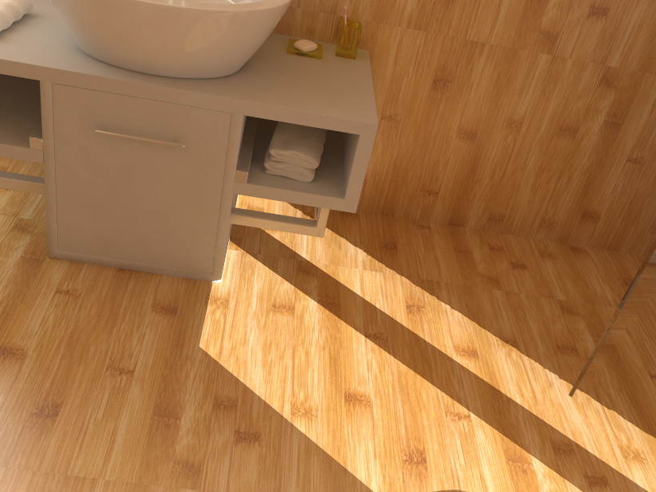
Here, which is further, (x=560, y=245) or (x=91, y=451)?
(x=560, y=245)

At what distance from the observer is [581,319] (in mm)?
2190

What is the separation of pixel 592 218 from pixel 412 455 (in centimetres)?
125

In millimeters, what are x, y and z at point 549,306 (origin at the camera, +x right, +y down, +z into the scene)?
(692, 188, 2215)

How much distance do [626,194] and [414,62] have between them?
889 mm

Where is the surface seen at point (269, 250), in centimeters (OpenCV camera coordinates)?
(-18, 1, 217)

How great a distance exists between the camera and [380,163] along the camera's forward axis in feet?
7.69

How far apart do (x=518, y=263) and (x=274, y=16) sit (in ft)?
3.96

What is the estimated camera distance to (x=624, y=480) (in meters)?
1.71

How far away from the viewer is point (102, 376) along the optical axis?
5.44 ft

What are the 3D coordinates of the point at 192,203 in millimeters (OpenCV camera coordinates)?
(-355, -111, 1847)

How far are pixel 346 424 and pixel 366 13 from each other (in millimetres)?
1163

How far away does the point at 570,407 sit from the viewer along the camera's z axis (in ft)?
6.14

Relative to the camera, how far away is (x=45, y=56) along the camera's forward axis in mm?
1666

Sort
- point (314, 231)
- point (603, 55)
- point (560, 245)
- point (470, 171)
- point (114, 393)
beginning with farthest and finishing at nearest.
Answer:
1. point (560, 245)
2. point (470, 171)
3. point (603, 55)
4. point (314, 231)
5. point (114, 393)

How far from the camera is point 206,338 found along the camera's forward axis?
1.82 meters

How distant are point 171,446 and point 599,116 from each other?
64.2 inches

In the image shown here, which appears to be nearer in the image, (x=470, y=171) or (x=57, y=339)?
(x=57, y=339)

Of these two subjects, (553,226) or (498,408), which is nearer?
(498,408)

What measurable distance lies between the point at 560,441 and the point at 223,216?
3.37 feet

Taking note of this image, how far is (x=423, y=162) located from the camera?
2341 mm

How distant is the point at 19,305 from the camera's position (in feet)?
5.86

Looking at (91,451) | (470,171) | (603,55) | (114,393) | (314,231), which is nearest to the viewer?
(91,451)
